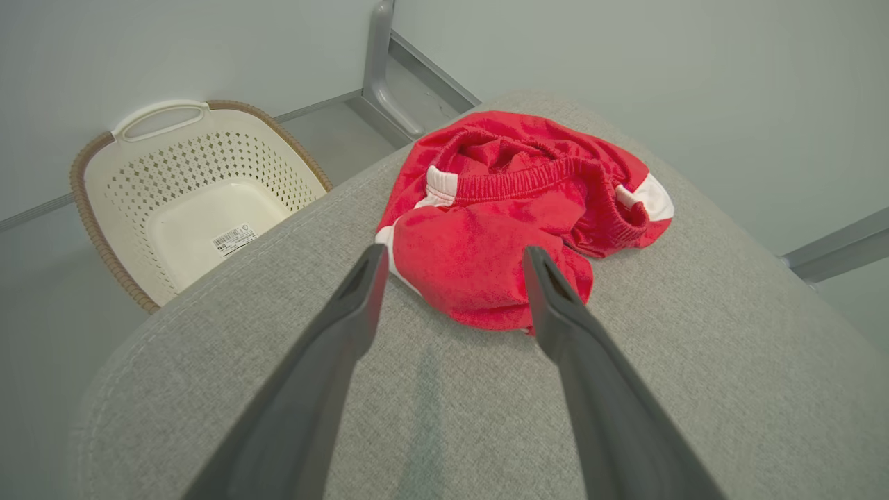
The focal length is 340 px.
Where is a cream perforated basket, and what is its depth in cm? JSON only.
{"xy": [208, 164], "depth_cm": 54.0}
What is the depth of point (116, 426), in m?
0.14
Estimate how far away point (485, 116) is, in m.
0.29
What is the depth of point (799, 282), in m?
0.31
